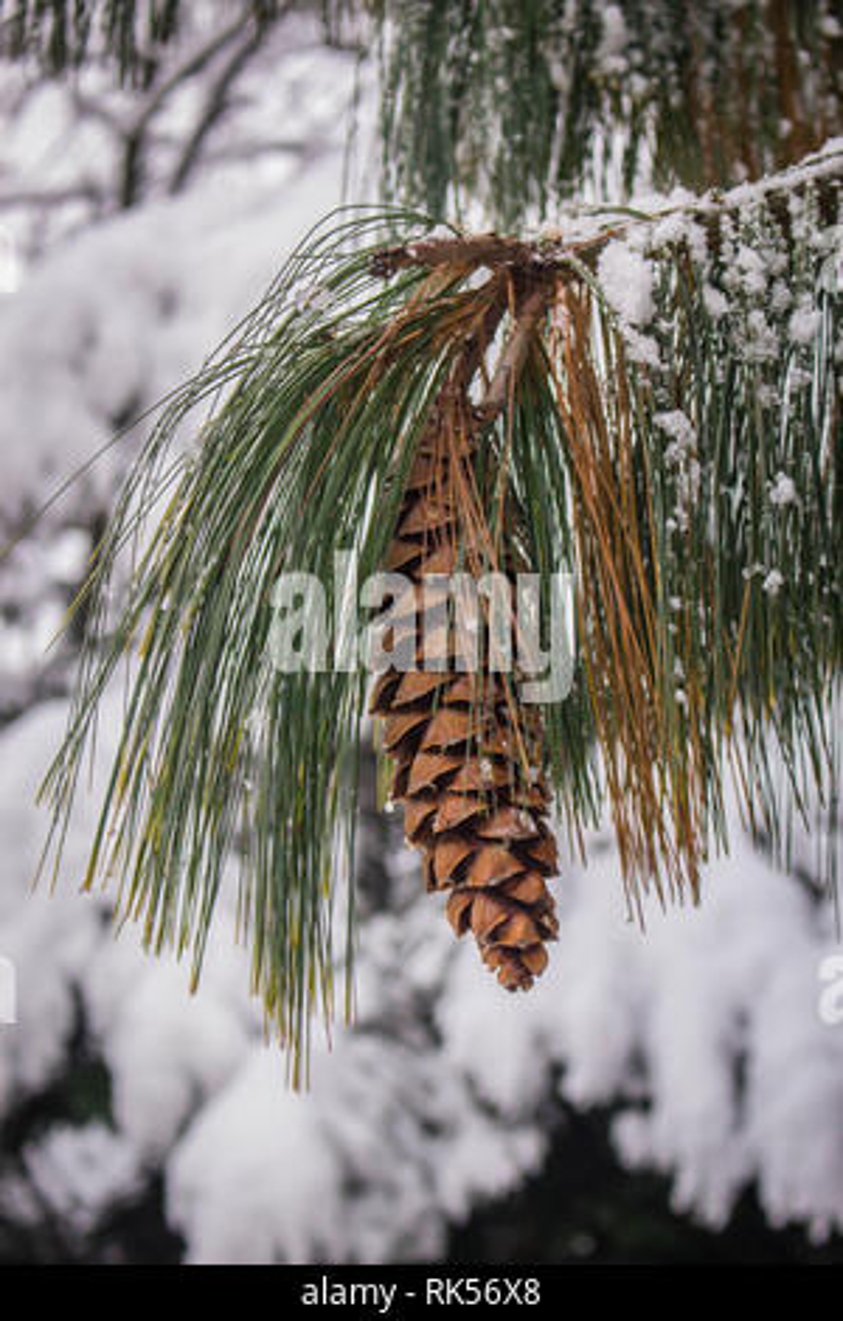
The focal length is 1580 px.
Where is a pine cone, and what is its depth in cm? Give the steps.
Pixel: (462, 751)
Endpoints: (422, 442), (512, 987)
Size in pixels = sqrt((512 - 422)**2 + (987 - 442)**2) = 552 px
Physical size ~ 19.0 cm
Depth = focal length * physical size / size in pixels = 1580 * 19.0 / 552 = 54.4 cm
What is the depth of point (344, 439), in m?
0.57
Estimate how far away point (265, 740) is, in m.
0.56
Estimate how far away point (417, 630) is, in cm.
54.4
